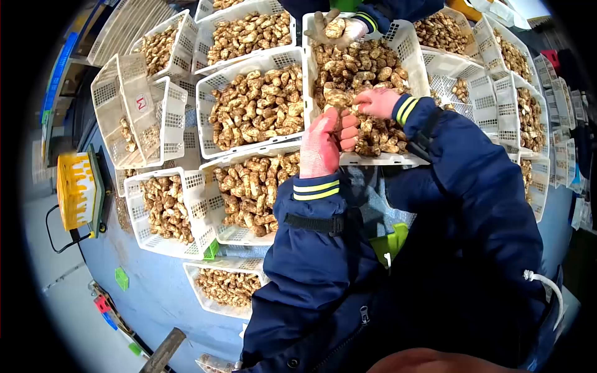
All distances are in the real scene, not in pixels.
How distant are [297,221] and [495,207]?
0.305m

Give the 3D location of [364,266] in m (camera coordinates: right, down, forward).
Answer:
(0.111, 0.171, 0.374)

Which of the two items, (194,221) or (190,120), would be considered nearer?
(194,221)

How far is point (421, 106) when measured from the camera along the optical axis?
11.11 inches

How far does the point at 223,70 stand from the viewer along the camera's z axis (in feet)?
1.932

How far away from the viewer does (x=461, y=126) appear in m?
0.227

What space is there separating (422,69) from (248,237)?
84.8 centimetres

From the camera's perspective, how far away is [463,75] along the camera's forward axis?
0.618 meters

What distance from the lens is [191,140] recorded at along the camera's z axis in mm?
775

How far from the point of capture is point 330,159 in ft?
0.934

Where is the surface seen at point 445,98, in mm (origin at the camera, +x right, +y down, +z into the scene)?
(634, -421, 677)

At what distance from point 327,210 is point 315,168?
0.202 ft

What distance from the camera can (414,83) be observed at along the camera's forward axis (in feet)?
1.531

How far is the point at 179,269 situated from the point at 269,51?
133.2cm

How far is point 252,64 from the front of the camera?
2.032 ft

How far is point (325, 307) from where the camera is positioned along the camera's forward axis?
0.266 metres

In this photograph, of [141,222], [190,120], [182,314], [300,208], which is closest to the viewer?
[300,208]

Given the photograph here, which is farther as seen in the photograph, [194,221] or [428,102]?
[194,221]

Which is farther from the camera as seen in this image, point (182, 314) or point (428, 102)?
point (182, 314)

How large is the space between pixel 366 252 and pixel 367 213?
17.19 inches

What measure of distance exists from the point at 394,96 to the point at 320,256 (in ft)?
1.067

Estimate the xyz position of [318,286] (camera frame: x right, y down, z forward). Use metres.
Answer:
(0.009, 0.158, 0.271)

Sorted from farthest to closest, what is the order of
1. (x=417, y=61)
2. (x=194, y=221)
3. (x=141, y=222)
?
1. (x=141, y=222)
2. (x=194, y=221)
3. (x=417, y=61)
